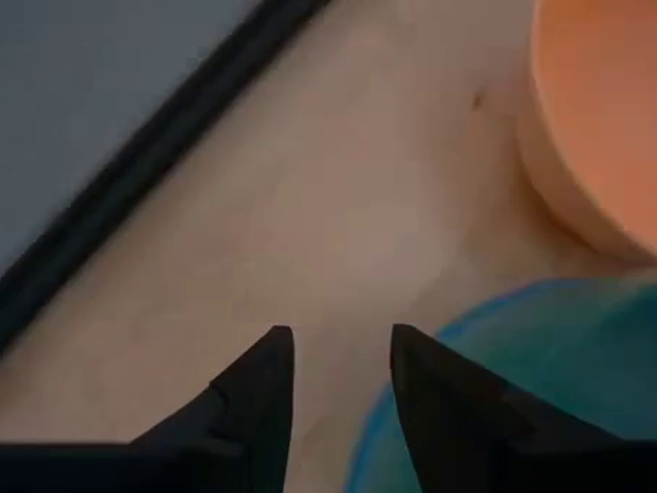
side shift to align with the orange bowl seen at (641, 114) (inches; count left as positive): -6
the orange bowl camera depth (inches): 9
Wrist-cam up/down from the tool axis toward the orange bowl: up
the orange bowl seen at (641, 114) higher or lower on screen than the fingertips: higher
